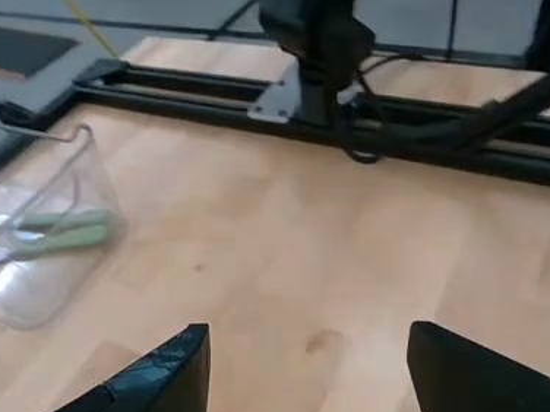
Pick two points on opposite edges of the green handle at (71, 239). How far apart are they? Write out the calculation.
Physical size ≈ 10.1 cm
Edges: (12, 253), (107, 232)
Size in pixels = √((107 - 12)² + (253 - 232)²) = 97 px
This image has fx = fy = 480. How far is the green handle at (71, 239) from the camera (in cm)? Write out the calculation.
Depth = focal length × physical size / size in pixels = 480 × 10.1 / 97 = 50.0 cm
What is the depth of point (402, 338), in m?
0.35
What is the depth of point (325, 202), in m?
0.46
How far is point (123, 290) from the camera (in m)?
0.43
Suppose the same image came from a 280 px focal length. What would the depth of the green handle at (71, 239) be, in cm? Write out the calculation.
Depth = focal length × physical size / size in pixels = 280 × 10.1 / 97 = 29.2 cm
